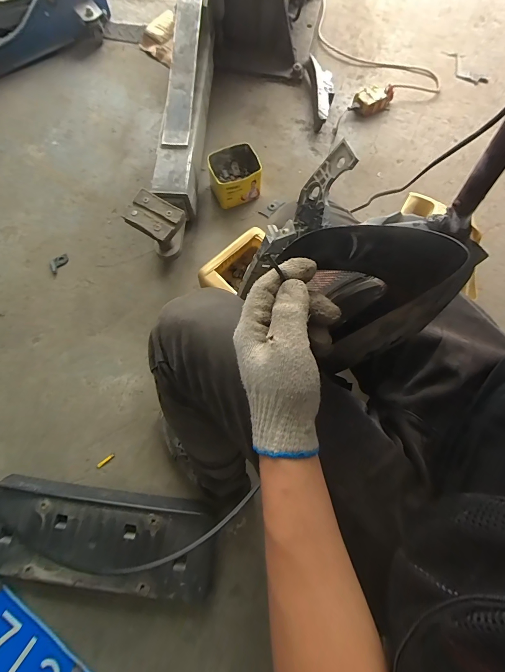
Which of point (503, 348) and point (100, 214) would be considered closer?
point (503, 348)

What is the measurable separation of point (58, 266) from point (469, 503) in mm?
943

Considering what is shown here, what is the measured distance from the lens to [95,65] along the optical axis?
102.6cm

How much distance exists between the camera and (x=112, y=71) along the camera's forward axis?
102.4 centimetres

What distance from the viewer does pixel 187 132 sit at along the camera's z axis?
0.772m

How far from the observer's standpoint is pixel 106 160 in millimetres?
894

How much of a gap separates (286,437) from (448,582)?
0.148 metres

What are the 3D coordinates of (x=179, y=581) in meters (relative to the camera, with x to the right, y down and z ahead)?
(-0.144, 0.478, 0.595)

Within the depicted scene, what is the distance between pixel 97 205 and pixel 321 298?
2.813 feet

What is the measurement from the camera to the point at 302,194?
0.298m

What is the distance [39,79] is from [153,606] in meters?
1.592

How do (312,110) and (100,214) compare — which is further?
(312,110)

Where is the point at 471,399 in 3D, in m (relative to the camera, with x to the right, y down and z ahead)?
(0.240, 0.069, 0.345)

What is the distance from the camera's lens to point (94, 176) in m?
0.879

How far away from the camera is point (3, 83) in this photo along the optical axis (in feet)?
3.248

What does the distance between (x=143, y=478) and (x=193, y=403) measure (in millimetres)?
432

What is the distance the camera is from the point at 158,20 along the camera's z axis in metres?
1.040

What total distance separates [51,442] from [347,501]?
682 millimetres

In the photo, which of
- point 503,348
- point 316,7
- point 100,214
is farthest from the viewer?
point 316,7

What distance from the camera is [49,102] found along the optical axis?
0.968 m

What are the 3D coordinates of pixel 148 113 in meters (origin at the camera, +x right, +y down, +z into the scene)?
(-0.354, -0.756, 0.977)

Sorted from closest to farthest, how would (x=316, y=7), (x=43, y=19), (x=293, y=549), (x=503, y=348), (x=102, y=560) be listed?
(x=293, y=549), (x=503, y=348), (x=102, y=560), (x=43, y=19), (x=316, y=7)

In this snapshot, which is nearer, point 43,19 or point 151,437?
point 151,437
